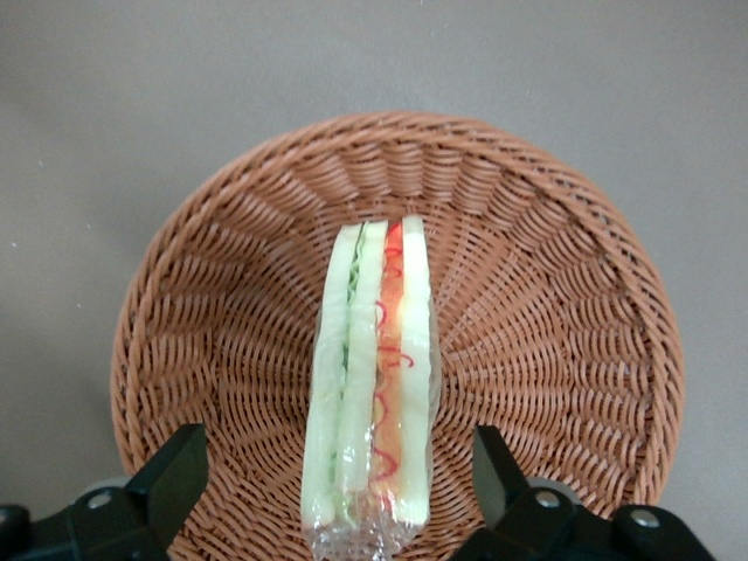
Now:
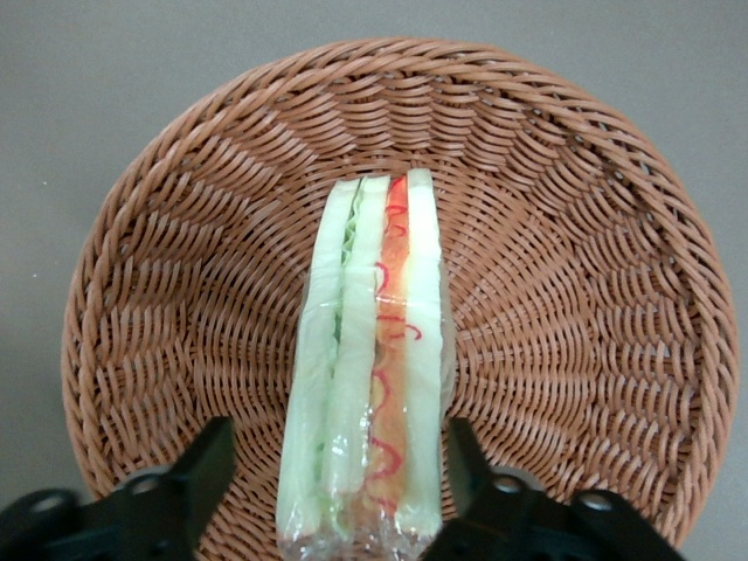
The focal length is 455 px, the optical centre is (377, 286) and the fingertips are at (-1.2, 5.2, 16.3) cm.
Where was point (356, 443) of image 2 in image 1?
[362, 452]
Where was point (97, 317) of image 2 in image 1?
[141, 345]
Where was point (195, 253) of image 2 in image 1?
[221, 287]
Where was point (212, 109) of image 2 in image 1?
[238, 171]
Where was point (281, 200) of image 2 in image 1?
[293, 240]
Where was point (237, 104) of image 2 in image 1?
[260, 168]
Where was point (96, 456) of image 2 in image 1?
[140, 463]
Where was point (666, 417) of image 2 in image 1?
[627, 426]
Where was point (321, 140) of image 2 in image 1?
[329, 191]
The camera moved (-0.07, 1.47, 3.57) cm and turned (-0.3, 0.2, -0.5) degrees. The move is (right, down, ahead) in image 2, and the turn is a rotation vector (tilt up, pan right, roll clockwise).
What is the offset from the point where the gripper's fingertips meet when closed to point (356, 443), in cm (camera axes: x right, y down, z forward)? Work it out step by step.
Match in image 1: (362, 452)
Lens distortion: small
With the camera's turn undone = (362, 452) rotated by (0.3, -0.2, 0.5) degrees = (359, 449)
Shift in y = 449 − 443 = 6 px, too small to triangulate
Depth ≈ 13.1 cm
Right of the camera = (x − centre x) × depth / focal length = (356 − 377) × 13.1 / 455 = -0.6 cm
Down from the camera = (y − centre y) × depth / focal length = (443 − 286) × 13.1 / 455 = 4.5 cm
From the fingertips = (right, down, depth) − fingertips = (-0.6, 4.5, 13.1) − (-1.2, 5.2, 16.3) = (0.6, -0.7, -3.2) cm
Between the fingers? maybe
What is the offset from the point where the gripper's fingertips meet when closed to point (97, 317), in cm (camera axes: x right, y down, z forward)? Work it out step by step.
Match in image 1: (141, 345)
Lens distortion: small
With the camera's turn undone = (141, 345) rotated by (0.3, -0.2, 0.5) degrees = (139, 341)
Shift in x = 139 − 97 = 42 px
Pixels from centre = 139 − 377 = -238 px
Depth = (focal length × move right − pixels from centre × move ahead) / shift = (455 × (-0.07) − (-238) × 3.57) / 42 = (-31.85 − (-849.66)) / 42 = 817.81 / 42 = 19.5 cm
Right of the camera = (x − centre x) × depth / focal length = (97 − 377) × 19.5 / 455 = -12.0 cm
Down from the camera = (y − centre y) × depth / focal length = (317 − 286) × 19.5 / 455 = 1.3 cm
From the fingertips = (right, down, depth) − fingertips = (-12.0, 1.3, 19.5) − (-1.2, 5.2, 16.3) = (-10.8, -3.9, 3.2) cm
Between the fingers? no
